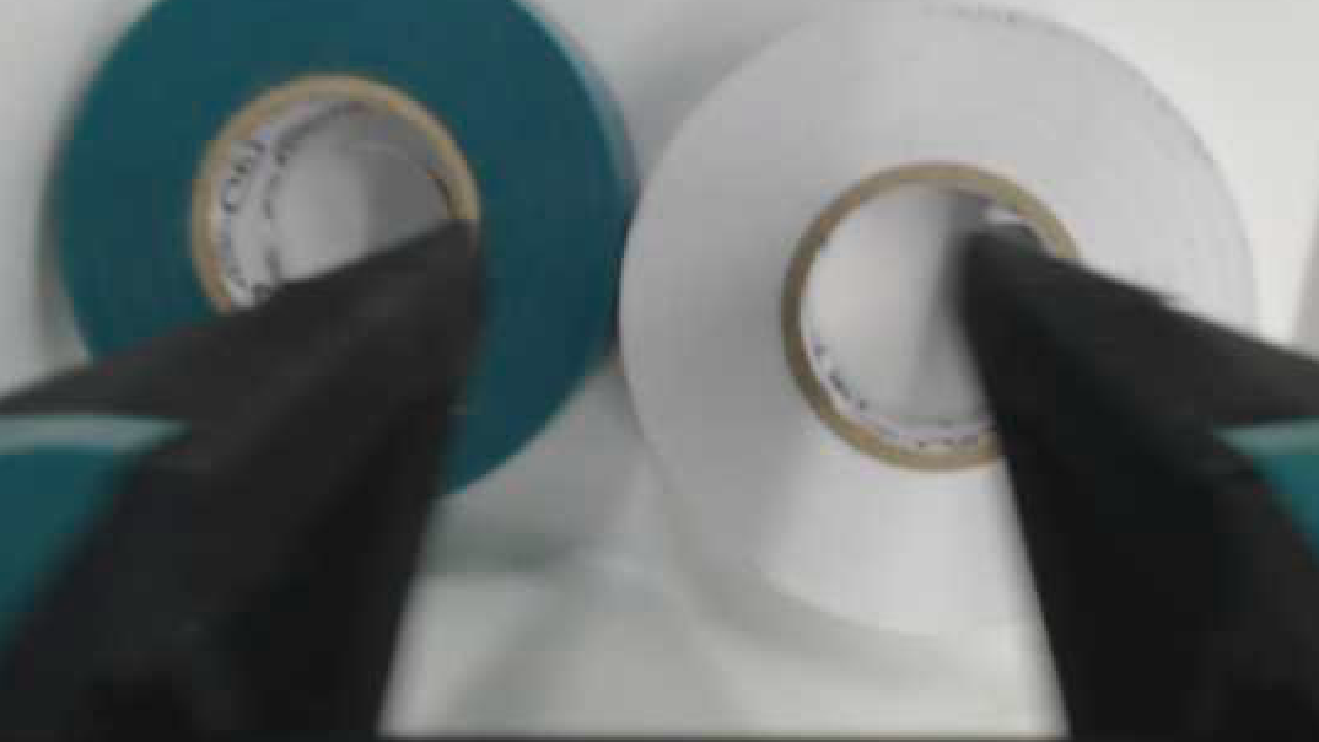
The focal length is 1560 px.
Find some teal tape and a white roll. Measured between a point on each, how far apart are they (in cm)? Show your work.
Teal tape: pixel (367, 8), depth ≈ 19.0 cm
White roll: pixel (814, 413), depth ≈ 18.2 cm
Difference across the image ≈ 7.2 cm
Depth difference = 19.0 − 18.2 = 0.8 cm
Distance = √(difference across the image² + depth difference²) = √(7.2² + 0.8²) = 7.2 cm
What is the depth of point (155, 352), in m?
0.12
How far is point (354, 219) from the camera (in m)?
0.21
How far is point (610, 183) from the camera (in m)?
0.19
